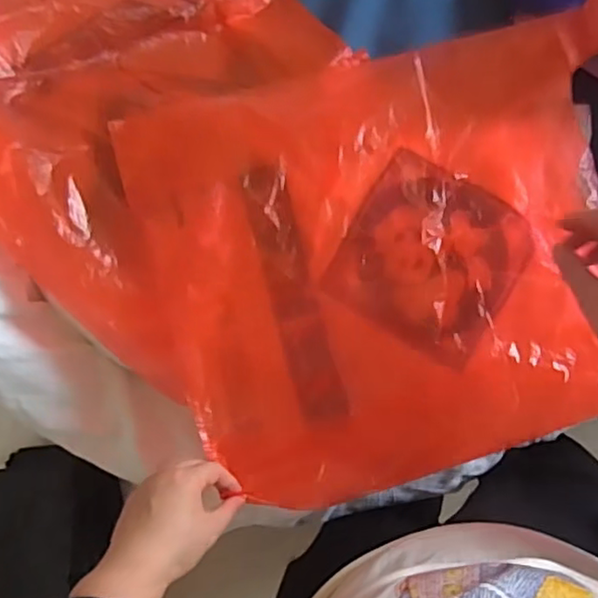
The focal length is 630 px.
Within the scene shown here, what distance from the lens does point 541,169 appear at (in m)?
0.543

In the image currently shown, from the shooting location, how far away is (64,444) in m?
0.681

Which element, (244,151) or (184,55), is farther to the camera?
(184,55)

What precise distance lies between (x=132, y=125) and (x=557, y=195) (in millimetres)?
392

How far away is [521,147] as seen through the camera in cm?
55.0

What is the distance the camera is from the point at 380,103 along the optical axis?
1.916 feet

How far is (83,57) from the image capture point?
2.212 ft

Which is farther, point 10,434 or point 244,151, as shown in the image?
point 10,434

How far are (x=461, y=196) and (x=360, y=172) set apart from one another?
3.57 inches

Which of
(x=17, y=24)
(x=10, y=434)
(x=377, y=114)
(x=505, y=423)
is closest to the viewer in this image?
(x=505, y=423)

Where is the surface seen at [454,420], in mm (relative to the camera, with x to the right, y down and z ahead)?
(142, 110, 536)

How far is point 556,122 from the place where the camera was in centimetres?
54.3

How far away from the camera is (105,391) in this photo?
682mm

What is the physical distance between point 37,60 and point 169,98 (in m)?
0.124

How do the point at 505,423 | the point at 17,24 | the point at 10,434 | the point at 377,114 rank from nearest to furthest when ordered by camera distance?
the point at 505,423 → the point at 377,114 → the point at 17,24 → the point at 10,434

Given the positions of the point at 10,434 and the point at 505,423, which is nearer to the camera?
the point at 505,423

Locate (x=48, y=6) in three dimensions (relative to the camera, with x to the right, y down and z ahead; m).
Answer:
(-0.222, -0.263, 0.661)

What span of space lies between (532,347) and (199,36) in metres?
0.467

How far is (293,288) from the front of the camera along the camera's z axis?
1.880 feet

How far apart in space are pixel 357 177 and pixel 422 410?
0.699ft

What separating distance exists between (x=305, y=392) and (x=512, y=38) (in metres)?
0.372

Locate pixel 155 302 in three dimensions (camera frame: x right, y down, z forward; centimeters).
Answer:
(-12.2, 0.8, 59.2)

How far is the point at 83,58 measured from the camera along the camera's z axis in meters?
0.674
